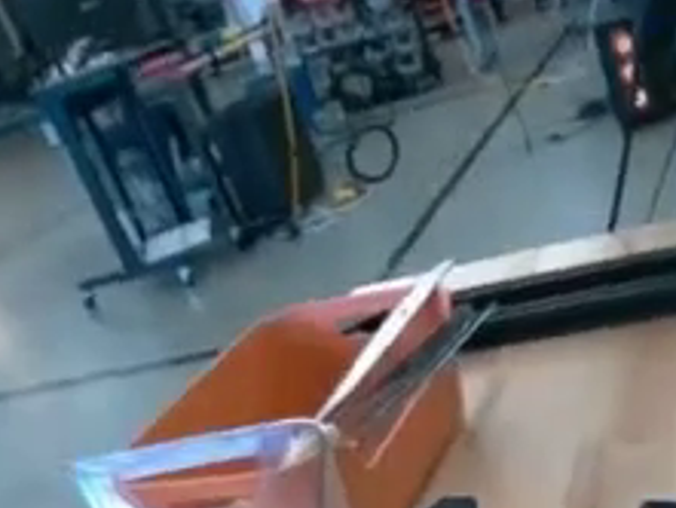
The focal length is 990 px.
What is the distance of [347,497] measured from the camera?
1.518 ft

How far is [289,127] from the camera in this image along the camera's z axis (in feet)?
14.837

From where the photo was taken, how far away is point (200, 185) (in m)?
4.475

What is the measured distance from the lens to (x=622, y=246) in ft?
2.470

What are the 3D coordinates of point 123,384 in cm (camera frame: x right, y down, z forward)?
(-70.2, 44.0, 339.8)

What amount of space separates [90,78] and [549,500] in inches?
155.28

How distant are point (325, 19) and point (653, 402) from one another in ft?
15.630

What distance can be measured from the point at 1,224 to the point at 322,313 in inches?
212.88

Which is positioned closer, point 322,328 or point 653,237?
point 322,328

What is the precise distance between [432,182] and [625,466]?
3860mm

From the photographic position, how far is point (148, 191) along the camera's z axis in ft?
14.620

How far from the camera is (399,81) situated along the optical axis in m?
5.256

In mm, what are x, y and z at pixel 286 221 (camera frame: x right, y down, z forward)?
(-212, -132, 4471)

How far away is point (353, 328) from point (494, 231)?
9.678ft

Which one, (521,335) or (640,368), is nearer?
(640,368)

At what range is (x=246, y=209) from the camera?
4.439 metres

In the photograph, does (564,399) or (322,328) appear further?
(322,328)

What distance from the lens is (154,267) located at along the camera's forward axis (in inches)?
171.14

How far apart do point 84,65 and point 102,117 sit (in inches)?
8.95

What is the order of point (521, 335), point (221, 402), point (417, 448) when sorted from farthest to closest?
1. point (521, 335)
2. point (221, 402)
3. point (417, 448)

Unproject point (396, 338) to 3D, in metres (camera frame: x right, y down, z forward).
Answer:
(0.035, 0.049, 0.577)

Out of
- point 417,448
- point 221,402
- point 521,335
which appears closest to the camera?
point 417,448

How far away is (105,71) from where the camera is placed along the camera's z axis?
13.831ft
